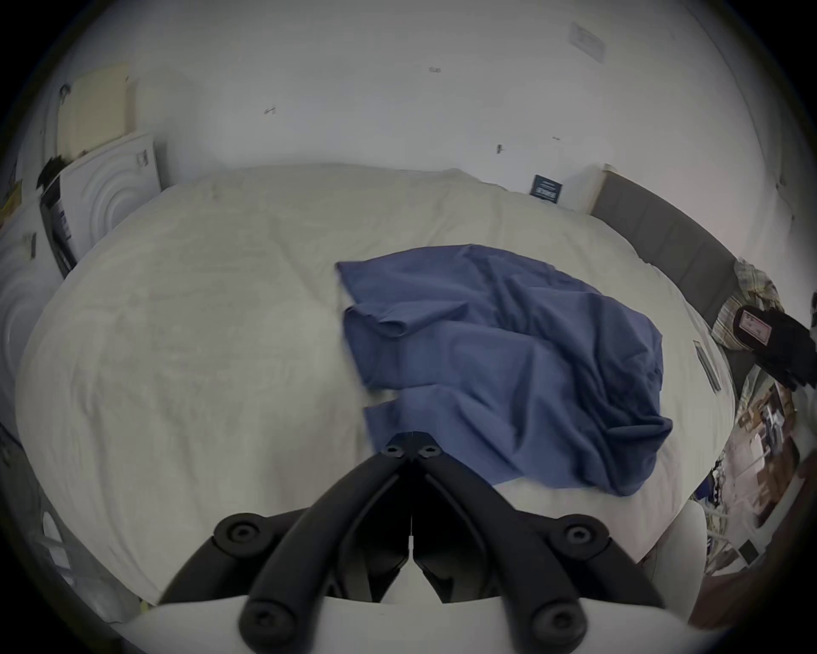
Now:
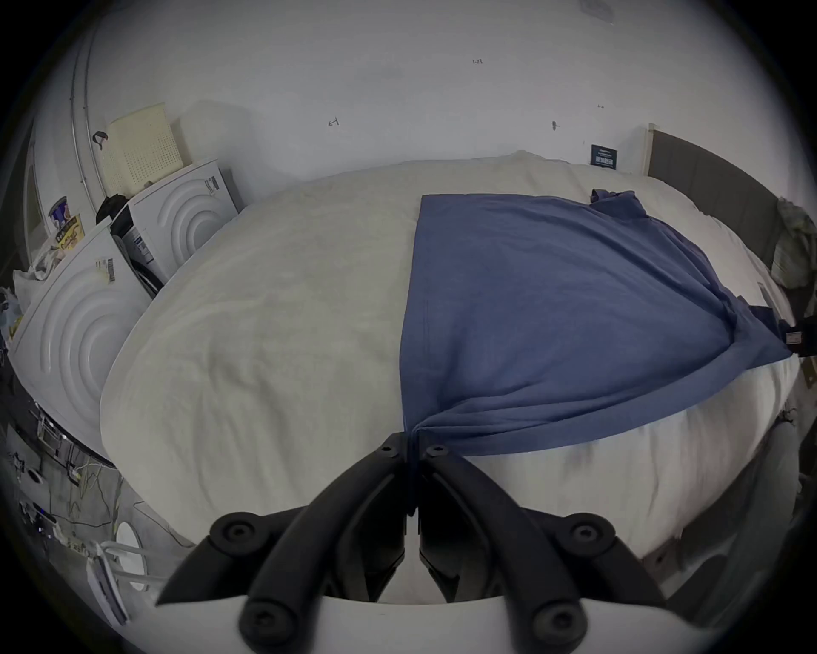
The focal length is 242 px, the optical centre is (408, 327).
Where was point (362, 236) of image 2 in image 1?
[216, 253]
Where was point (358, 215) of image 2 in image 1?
[231, 224]
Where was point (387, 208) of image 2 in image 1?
[259, 220]
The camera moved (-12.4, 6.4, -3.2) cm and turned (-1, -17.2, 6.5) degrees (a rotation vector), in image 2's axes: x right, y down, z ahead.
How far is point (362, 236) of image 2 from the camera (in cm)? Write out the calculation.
Match in image 1: (216, 253)
Lens distortion: too large to triangulate
Depth ~ 37.5 cm
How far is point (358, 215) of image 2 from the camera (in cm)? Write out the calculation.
Match in image 1: (231, 224)
Lens distortion: too large to triangulate
Depth ~ 44.0 cm
